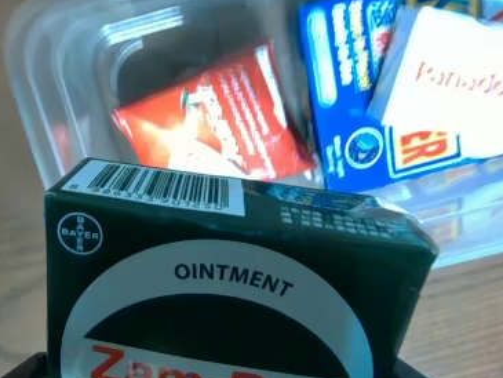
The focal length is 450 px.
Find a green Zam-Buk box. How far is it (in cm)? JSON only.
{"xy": [234, 283], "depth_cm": 7.1}
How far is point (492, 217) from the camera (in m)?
0.275
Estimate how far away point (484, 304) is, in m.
0.311
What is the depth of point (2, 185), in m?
0.262
